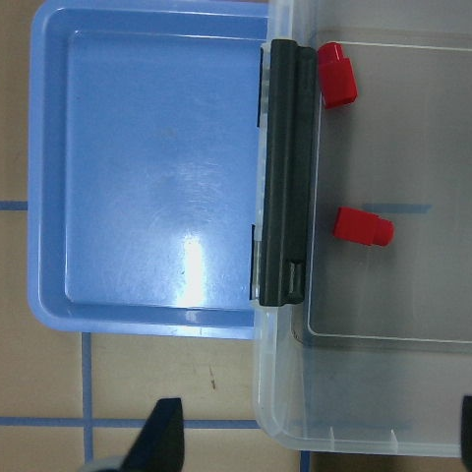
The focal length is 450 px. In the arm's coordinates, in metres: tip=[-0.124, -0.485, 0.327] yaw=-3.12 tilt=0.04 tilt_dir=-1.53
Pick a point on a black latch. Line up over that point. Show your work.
Black latch: at (285, 168)
Going straight down, the gripper lands at: (301, 271)
Gap right in the image ≈ -0.014 m
Gap up in the image ≈ 0.094 m
Image right, in the arm's axes = (cos(yaw), sin(yaw)) = (cos(-3.12), sin(-3.12)) = (-1.000, -0.022)
Image up, in the arm's axes = (-sin(yaw), cos(yaw)) = (0.022, -1.000)
Move = gap right × image right + gap up × image up = -0.014 × (-1.000, -0.022) + 0.094 × (0.022, -1.000) = (0.016, -0.094) m
New position = tip + move = (-0.124, -0.485) + (0.016, -0.094) = (-0.108, -0.579) m
Length of the move = √(0.016² + (-0.094)²) = 0.095 m
Already lined up (within 0.02 m)? 0.095 ≥ 0.02, so no
